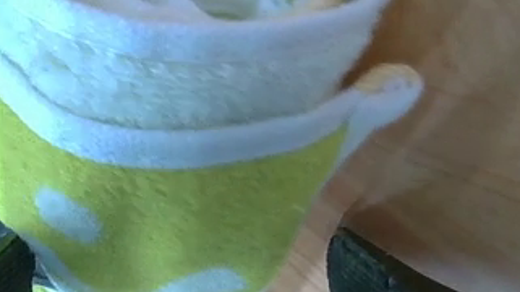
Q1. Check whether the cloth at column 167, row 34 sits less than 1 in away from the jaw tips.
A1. no

